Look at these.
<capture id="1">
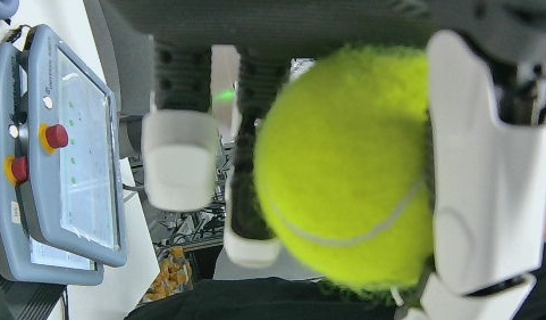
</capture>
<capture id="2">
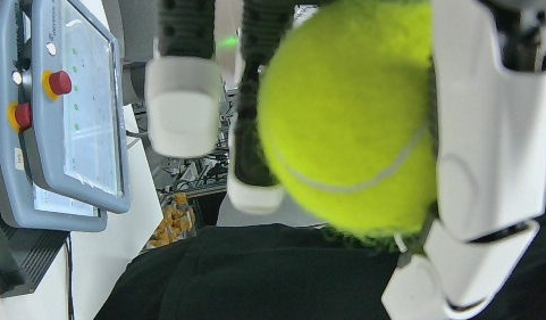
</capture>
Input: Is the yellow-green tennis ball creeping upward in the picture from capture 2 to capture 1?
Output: no
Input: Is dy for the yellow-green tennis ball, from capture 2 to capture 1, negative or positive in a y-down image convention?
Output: positive
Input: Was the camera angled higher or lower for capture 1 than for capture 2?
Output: higher
